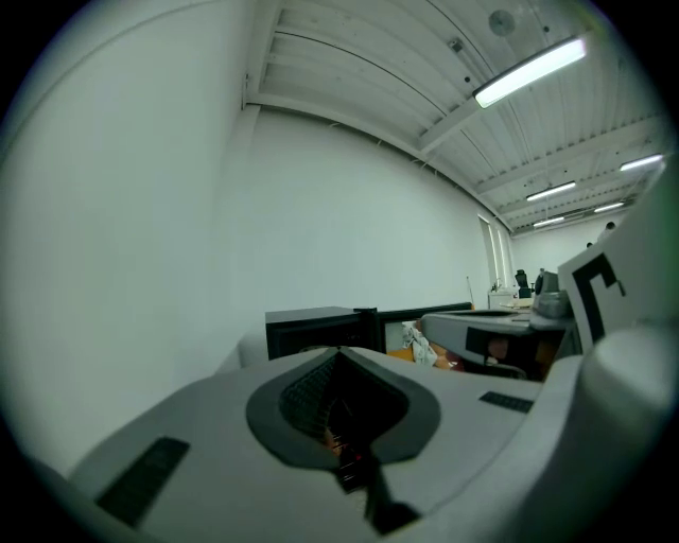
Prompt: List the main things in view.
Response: White walls, ceiling lights, grey and white equipment, black box-like object

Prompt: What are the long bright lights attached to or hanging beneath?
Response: The long bright lights are under the white ceiling.

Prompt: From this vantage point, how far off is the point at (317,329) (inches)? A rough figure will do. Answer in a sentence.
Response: That's 21 inches.

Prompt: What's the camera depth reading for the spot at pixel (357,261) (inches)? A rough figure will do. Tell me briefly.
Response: 46 inches or so.

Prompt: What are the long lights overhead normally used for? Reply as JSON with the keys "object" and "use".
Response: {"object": "ceiling light", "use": "lighting the room"}

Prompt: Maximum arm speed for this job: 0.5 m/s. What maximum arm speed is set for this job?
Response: 0.5 m/s

